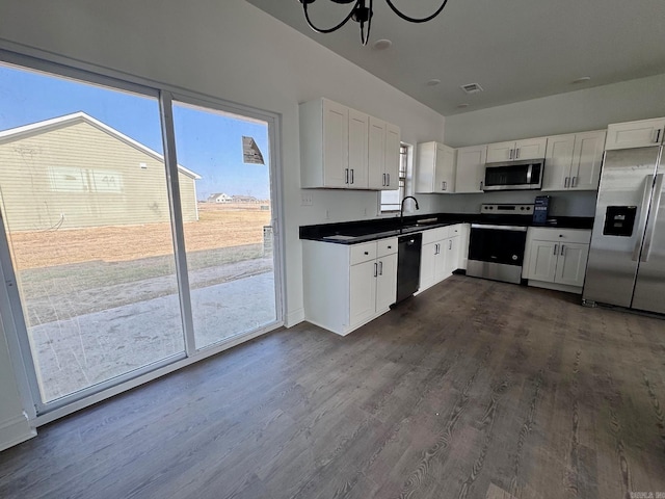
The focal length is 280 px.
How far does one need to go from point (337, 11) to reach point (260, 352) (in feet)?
9.99

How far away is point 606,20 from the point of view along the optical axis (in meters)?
2.48

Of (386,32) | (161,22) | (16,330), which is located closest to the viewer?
(16,330)

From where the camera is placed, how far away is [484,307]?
349 centimetres

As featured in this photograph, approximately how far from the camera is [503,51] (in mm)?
3008

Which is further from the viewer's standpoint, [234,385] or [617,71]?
[617,71]

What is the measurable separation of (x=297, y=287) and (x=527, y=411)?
2.14 metres

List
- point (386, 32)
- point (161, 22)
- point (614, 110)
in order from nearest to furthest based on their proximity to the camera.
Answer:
point (161, 22) < point (386, 32) < point (614, 110)

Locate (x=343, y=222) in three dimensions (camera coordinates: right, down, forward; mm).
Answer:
(135, -327, 3453)

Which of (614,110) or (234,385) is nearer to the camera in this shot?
(234,385)

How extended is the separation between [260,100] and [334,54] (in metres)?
1.20

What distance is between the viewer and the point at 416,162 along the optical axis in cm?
470

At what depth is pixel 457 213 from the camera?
214 inches

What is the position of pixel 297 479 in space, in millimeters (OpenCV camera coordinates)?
(-169, 1115, 1356)

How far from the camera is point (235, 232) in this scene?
2.57 metres

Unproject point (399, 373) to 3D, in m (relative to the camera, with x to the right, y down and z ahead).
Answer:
(0.52, 0.97, 2.18)

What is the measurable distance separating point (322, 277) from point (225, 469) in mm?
1746

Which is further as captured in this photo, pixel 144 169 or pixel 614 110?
pixel 614 110

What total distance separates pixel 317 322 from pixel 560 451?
2075 mm

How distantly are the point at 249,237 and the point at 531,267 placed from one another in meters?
4.10

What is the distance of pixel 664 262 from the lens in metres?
3.06

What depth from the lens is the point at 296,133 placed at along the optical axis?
2811 mm

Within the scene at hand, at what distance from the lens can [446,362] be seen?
2320 millimetres
